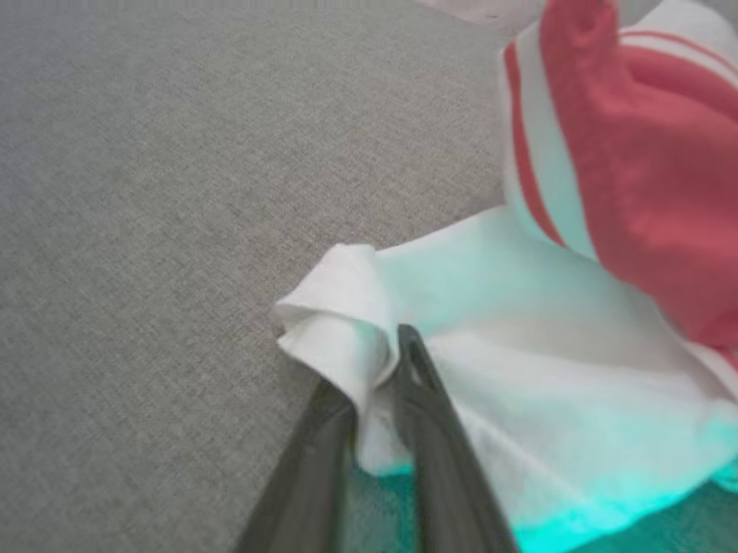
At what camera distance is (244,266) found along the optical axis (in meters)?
0.114

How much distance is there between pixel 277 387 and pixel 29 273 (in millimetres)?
89

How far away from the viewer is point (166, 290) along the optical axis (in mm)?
110

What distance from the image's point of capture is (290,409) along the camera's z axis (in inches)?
3.53

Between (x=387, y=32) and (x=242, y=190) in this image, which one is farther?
(x=387, y=32)

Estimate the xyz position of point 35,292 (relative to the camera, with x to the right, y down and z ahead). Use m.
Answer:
(-0.099, 0.005, 0.112)

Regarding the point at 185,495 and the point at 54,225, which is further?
the point at 54,225

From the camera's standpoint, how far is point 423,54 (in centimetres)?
19.7

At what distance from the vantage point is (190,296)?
10.9 centimetres

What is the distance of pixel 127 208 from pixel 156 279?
0.112 feet

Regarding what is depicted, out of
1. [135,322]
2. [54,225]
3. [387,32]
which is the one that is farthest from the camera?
[387,32]

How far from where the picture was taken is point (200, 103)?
0.165m

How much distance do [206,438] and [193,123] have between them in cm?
12.5

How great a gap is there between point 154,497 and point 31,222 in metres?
0.106

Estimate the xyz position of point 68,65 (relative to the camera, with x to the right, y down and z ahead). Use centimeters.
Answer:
(-14.6, -10.2, 18.7)

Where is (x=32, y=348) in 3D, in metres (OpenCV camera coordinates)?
(-0.092, 0.020, 0.101)

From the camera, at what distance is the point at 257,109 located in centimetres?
16.1

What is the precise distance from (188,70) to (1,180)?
0.090 metres

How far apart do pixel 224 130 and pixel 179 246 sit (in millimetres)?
59

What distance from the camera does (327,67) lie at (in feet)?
0.603

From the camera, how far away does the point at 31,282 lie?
0.113 meters

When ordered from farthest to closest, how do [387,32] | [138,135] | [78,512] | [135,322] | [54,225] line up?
[387,32], [138,135], [54,225], [135,322], [78,512]

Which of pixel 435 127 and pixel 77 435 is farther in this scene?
pixel 435 127
